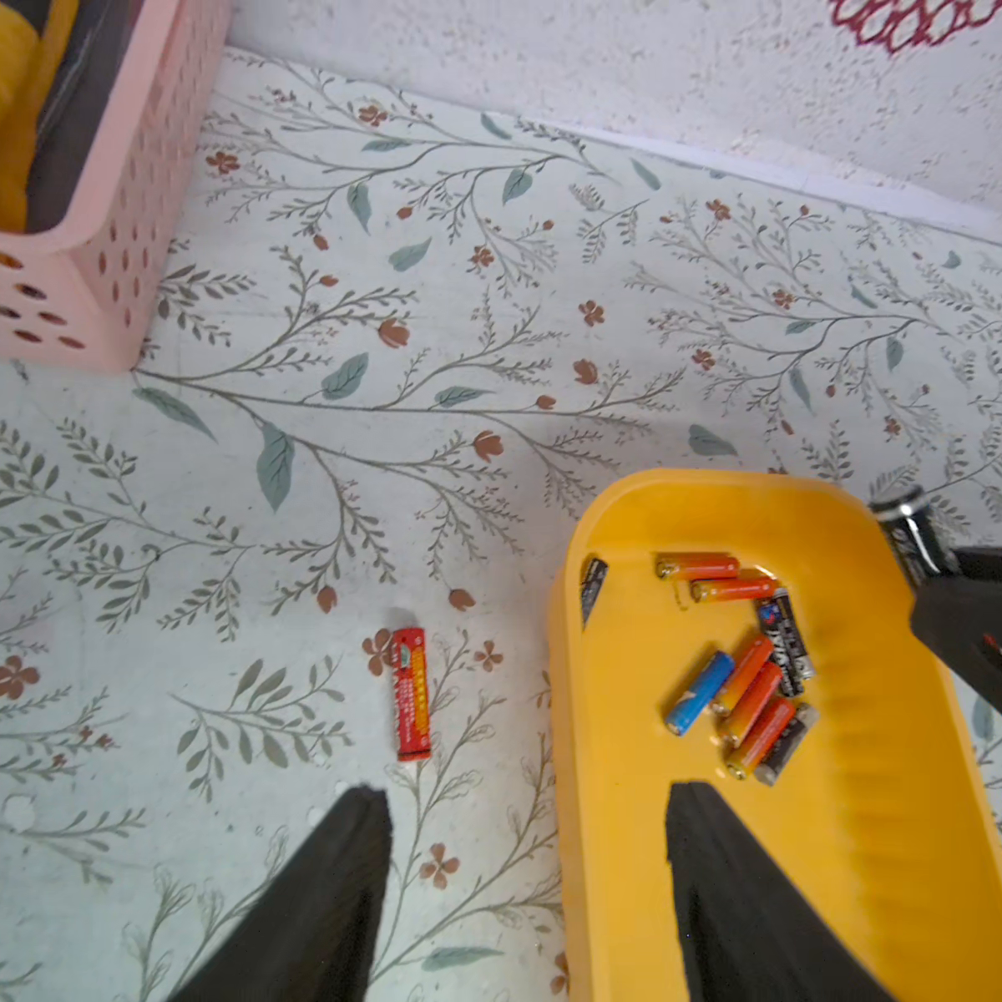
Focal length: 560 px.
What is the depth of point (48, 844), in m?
0.19
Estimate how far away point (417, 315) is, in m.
0.29
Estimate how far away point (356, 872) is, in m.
0.07
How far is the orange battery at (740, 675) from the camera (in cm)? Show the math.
Actual span ≈ 4.5 cm
Endpoints: (715, 713), (767, 638)
Apparent span = √((767 − 715)² + (713 − 638)²) = 91 px
Depth = focal length × actual span / apparent span = 560 × 4.5 / 91 = 27.7 cm
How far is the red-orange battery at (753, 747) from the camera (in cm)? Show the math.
Actual span ≈ 4.3 cm
Endpoints: (732, 775), (788, 701)
Apparent span = √((788 − 732)² + (775 − 701)²) = 93 px
Depth = focal length × actual span / apparent span = 560 × 4.3 / 93 = 25.9 cm
